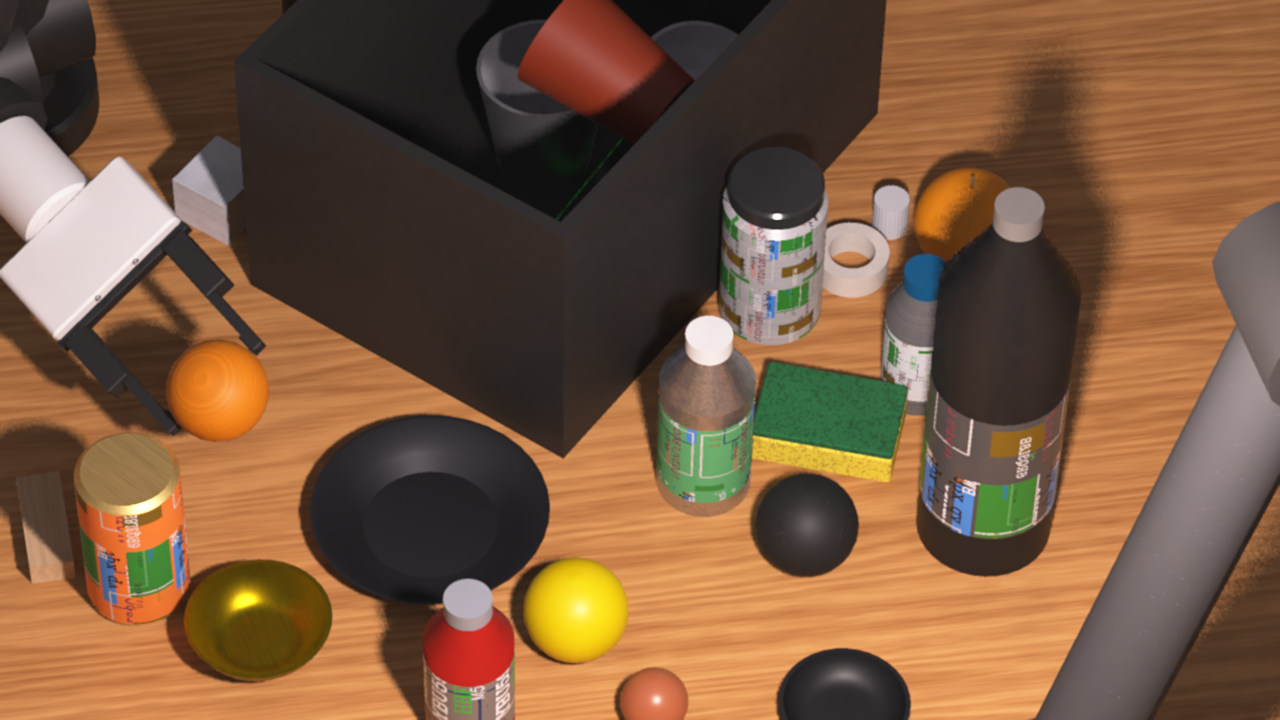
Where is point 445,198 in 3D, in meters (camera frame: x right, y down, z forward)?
(-0.123, -0.102, 3.021)

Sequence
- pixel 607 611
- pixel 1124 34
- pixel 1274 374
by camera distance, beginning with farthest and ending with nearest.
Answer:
1. pixel 1124 34
2. pixel 607 611
3. pixel 1274 374

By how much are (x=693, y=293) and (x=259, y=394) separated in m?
0.33

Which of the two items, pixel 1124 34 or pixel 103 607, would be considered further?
pixel 1124 34

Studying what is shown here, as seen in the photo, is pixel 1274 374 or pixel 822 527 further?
pixel 822 527

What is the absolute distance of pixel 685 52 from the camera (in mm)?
3320

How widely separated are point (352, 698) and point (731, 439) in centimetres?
29.3

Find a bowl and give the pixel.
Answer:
[258,619]

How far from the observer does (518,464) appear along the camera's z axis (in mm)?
3113

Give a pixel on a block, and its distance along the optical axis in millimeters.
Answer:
(45,527), 3074 millimeters

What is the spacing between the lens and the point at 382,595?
9.971ft

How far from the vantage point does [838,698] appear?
3013 mm

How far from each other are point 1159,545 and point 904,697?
45.1 cm

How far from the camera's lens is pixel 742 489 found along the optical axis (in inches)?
122.38

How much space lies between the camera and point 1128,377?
3191 mm

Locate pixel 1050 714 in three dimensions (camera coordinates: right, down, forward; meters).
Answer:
(0.232, 0.200, 2.697)

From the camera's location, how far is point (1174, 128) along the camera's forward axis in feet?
10.95

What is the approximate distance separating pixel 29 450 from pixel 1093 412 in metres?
0.70

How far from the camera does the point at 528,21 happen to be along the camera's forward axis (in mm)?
3264
